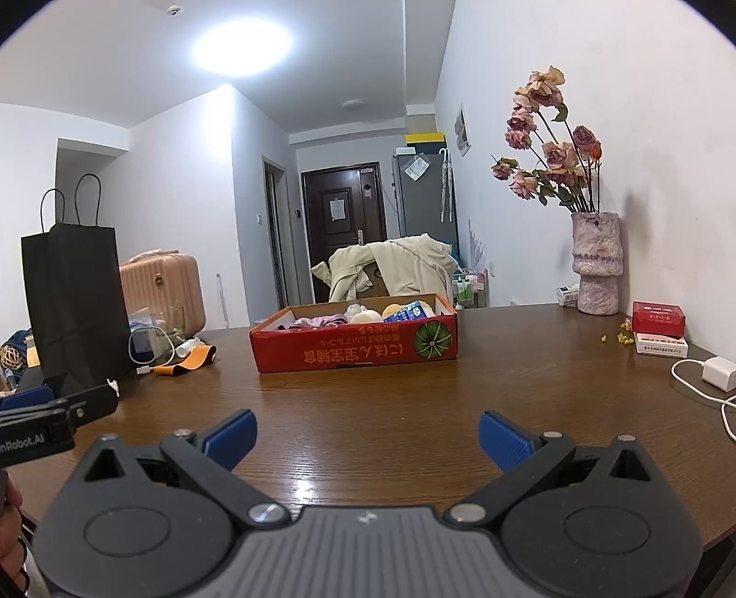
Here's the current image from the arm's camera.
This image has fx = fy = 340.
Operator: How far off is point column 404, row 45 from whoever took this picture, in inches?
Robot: approximately 79.6 in
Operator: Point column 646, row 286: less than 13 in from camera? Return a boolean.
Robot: false
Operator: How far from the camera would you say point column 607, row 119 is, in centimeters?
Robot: approximately 54.2 cm
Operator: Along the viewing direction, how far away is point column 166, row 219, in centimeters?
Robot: approximately 277.3 cm
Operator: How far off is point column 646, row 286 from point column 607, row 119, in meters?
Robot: approximately 0.405 m
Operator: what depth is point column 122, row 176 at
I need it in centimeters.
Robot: approximately 267.1 cm
